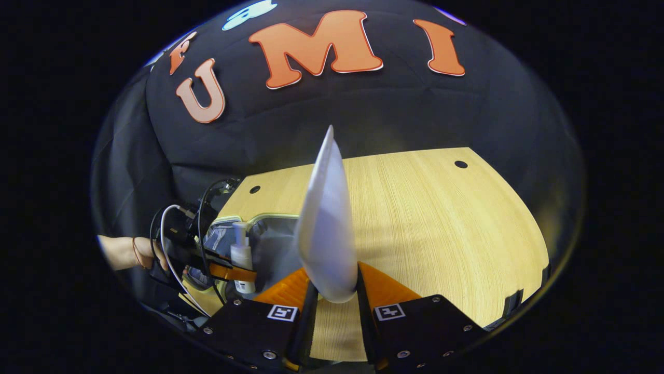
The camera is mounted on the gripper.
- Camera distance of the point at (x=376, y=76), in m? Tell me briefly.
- The z-distance from the camera to the point at (x=376, y=76) is 0.368 m.
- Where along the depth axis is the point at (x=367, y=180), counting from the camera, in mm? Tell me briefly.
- The point at (x=367, y=180) appears at a camera distance of 543 mm.
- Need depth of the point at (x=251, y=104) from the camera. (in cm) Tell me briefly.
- Measured from the camera, the point at (x=251, y=104) is 44.6 cm away.
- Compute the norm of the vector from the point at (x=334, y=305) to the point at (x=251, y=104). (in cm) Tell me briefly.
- The point at (x=334, y=305) and the point at (x=251, y=104) are 68.0 cm apart.
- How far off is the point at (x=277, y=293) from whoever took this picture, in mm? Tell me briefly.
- The point at (x=277, y=293) appears at a camera distance of 88 mm.
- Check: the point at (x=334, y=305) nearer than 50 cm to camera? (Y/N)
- Y
